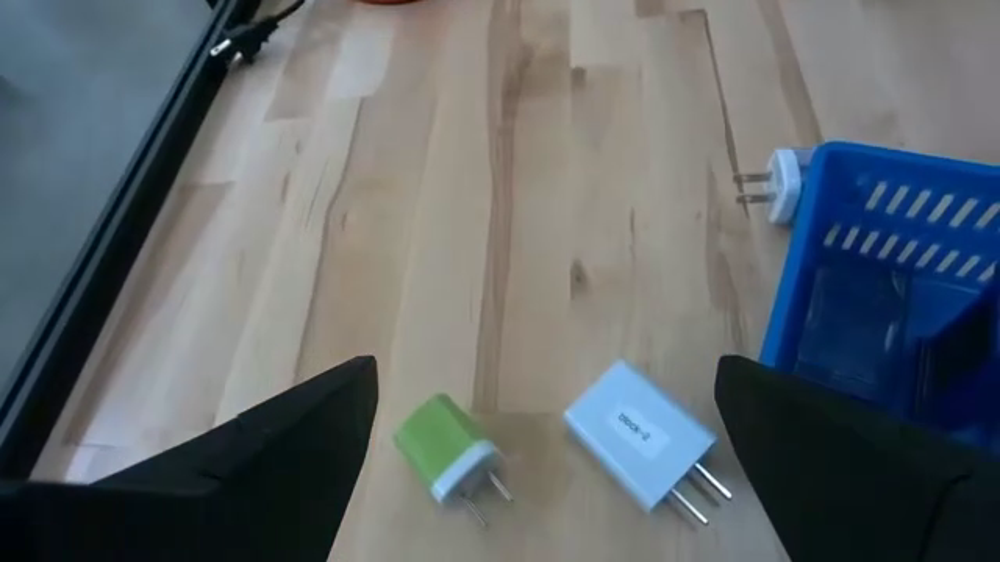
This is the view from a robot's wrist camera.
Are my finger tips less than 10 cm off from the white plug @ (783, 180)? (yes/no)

No

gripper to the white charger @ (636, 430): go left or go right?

right

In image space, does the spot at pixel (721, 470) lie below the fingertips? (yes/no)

Yes

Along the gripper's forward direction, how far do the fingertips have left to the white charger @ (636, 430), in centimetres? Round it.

6

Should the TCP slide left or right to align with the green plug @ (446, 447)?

left

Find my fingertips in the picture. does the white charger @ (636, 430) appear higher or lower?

Lower

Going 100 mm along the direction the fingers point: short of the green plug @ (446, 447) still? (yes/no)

No

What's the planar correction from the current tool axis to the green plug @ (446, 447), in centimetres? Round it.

left: 3, down: 7

